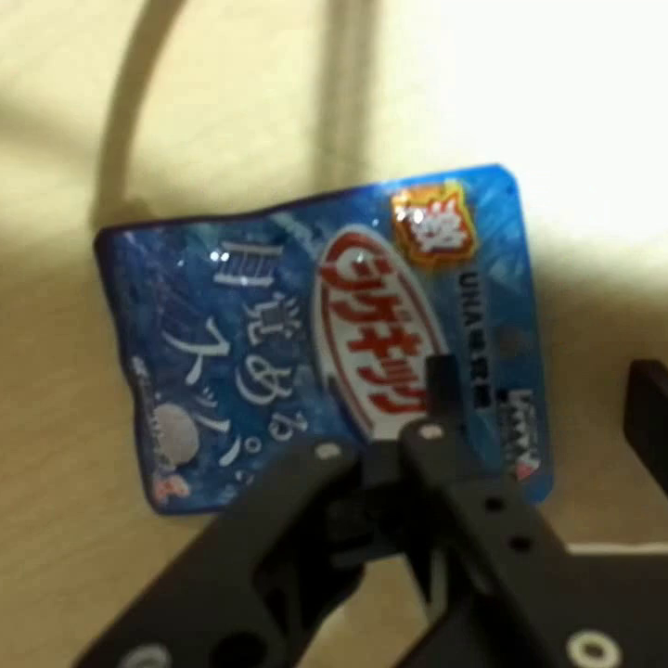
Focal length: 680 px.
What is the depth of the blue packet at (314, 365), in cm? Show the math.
Actual size ≈ 11.5 cm
Endpoints: (133, 396), (537, 329)
Apparent size = sqrt((537 - 133)^2 + (396 - 329)^2) = 410 px
Distance = focal length * actual size / apparent size = 680 * 11.5 / 410 = 19.1 cm
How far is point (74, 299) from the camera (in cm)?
20.3
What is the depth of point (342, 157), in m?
0.180
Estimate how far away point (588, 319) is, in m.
0.174
